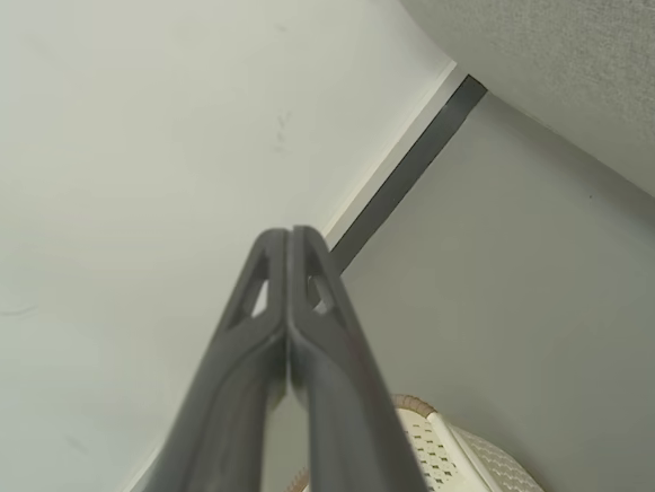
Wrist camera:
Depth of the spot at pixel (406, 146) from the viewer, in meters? 0.700 meters
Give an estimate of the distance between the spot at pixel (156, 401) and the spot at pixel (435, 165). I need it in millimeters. 525 millimeters
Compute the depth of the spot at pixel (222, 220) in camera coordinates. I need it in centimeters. 68.4 centimeters
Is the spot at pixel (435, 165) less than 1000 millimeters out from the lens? yes
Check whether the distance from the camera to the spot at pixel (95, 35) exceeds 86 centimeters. no
